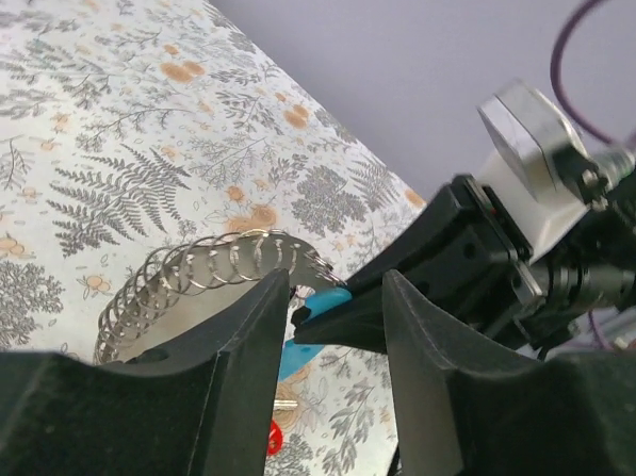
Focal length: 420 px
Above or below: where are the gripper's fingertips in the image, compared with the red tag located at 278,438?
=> Above.
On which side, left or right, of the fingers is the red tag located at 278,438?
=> Left.
